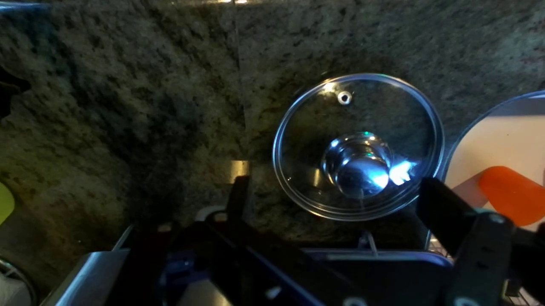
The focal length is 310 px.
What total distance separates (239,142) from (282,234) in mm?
122

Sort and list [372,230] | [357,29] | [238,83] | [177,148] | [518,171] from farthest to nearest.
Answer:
[518,171]
[372,230]
[177,148]
[238,83]
[357,29]

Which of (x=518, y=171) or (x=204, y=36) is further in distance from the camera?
(x=518, y=171)

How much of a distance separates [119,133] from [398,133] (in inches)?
10.29

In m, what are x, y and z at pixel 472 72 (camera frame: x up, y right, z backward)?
(0.067, 0.161, -0.255)

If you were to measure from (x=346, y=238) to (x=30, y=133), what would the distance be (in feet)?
1.12

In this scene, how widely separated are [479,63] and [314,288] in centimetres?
25.9

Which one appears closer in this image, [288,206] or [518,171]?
[288,206]

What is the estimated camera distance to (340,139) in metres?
0.27

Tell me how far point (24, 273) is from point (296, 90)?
0.42 metres

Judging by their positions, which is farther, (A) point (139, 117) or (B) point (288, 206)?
(B) point (288, 206)

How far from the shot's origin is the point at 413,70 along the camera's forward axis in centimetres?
25.7

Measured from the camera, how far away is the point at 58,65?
27.1cm

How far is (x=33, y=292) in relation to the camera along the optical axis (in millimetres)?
416

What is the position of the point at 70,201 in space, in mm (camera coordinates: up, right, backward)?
(-52, -225, -343)

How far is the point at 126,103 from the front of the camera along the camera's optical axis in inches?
11.18

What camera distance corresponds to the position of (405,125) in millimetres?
279

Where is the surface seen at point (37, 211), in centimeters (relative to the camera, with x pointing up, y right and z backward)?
(-6.5, -26.8, -35.4)

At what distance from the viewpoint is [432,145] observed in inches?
11.28

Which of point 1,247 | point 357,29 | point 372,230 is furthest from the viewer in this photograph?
point 1,247

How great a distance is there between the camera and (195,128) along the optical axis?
0.29m

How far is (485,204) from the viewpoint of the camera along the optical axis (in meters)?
0.58

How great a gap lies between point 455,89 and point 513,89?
47 millimetres
